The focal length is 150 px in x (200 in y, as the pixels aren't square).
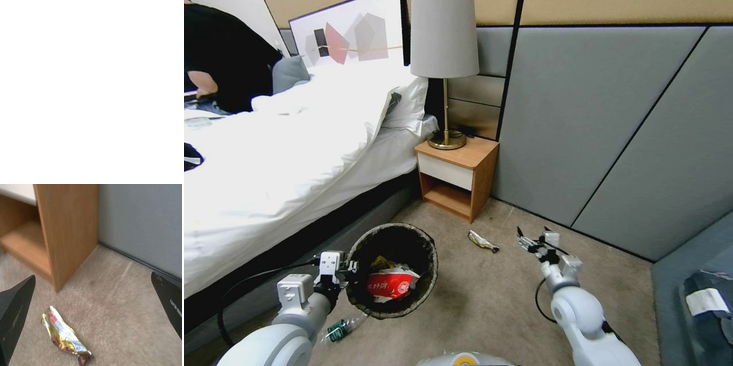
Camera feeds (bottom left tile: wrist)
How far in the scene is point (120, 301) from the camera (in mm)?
587

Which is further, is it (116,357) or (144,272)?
(144,272)

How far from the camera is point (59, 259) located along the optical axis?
0.58 metres

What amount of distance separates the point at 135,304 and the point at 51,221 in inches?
15.20

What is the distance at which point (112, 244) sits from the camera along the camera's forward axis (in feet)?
2.49

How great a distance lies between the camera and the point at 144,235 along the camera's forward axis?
0.62 m

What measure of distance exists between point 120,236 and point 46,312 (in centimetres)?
42.5

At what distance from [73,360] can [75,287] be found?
0.789ft

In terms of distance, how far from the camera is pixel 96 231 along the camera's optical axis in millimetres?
763

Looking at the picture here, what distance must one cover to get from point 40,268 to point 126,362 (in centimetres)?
42.3

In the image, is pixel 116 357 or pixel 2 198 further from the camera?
pixel 2 198

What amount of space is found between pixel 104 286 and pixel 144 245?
221mm

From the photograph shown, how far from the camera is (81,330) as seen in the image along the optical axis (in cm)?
51.7

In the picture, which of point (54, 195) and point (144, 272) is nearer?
point (54, 195)

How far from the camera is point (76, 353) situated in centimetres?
45.1

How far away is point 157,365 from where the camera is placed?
43.3cm

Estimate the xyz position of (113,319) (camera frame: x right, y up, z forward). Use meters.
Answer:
(0.082, -0.121, 0.538)

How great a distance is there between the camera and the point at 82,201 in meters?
0.60

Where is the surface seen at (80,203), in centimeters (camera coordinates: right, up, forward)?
(-4.4, 21.7, 58.9)

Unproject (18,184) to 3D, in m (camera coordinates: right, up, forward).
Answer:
(-0.228, 0.215, 0.446)

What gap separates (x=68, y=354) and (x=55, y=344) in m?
0.05
